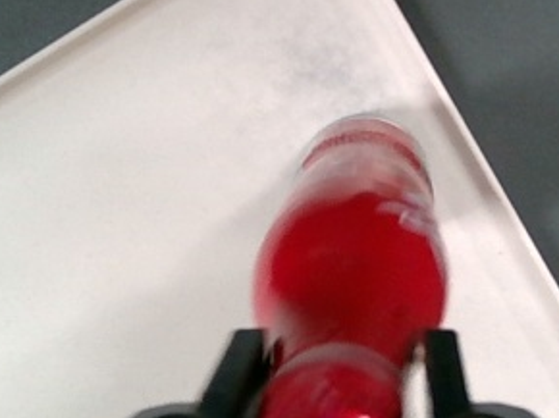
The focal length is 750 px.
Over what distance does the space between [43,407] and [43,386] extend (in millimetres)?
10

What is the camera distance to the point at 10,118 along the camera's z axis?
31.3 centimetres

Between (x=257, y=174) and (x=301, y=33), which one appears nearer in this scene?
(x=301, y=33)

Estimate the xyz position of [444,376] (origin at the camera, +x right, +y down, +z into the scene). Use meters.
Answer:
(0.029, 0.029, 0.130)

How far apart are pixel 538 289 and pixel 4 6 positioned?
243mm

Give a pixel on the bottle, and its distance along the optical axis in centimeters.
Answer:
[353,268], 16.0 centimeters

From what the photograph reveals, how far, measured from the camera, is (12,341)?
34.5 centimetres

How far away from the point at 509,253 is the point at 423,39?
0.310 feet

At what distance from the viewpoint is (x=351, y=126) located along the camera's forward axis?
0.895ft

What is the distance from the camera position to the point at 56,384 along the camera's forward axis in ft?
1.142

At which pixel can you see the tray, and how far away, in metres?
(45, 251), 0.329 metres

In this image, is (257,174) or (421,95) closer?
(421,95)

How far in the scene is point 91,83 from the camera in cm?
30.4

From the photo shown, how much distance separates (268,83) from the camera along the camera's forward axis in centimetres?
29.2

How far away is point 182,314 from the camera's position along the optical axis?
0.329m

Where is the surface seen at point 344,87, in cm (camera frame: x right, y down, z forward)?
(2.5, -4.8, 28.8)

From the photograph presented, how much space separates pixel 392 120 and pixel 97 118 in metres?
0.118

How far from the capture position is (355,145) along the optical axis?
24.0 cm
